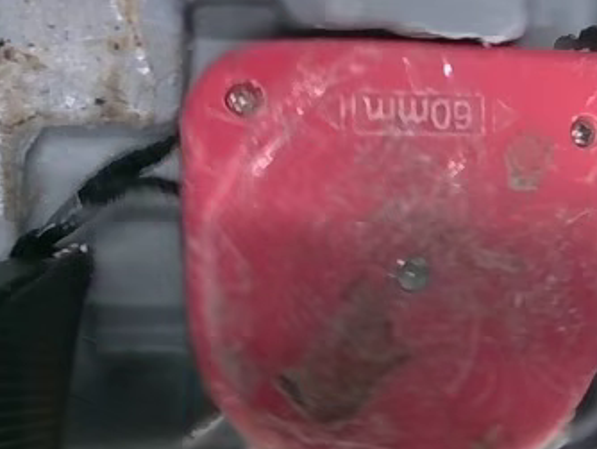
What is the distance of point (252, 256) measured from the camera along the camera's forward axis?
0.08m

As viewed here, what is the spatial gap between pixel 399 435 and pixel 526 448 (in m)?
0.02

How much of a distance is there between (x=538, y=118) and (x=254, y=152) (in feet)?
0.12

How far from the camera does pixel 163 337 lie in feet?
0.34

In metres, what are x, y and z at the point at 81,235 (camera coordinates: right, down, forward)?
(-0.030, 0.001, 0.096)

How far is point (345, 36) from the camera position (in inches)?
3.77

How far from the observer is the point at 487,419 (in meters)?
0.09

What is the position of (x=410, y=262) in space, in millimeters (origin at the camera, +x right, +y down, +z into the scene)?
(14, 4, 87)

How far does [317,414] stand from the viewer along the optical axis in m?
0.09

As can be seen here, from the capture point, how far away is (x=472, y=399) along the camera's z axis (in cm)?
8.9

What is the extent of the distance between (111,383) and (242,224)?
35 millimetres

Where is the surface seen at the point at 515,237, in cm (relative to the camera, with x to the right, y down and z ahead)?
(2.7, 0.1, 8.8)

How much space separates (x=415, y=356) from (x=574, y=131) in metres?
0.03

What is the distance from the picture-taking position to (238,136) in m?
0.08

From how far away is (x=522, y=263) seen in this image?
89mm

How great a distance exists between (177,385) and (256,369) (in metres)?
0.02

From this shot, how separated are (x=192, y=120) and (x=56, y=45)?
22 millimetres

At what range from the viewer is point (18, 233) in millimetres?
94
